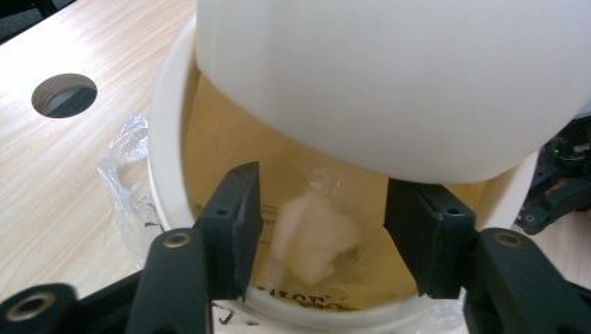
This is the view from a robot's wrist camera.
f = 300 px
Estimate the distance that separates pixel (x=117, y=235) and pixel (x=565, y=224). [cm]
38.9 centimetres
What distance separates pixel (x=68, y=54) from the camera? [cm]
28.6 centimetres
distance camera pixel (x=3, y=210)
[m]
0.216 metres
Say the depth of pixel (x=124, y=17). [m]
0.318 metres
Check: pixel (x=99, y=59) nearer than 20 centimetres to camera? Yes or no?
No
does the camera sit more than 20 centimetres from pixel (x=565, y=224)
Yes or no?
Yes
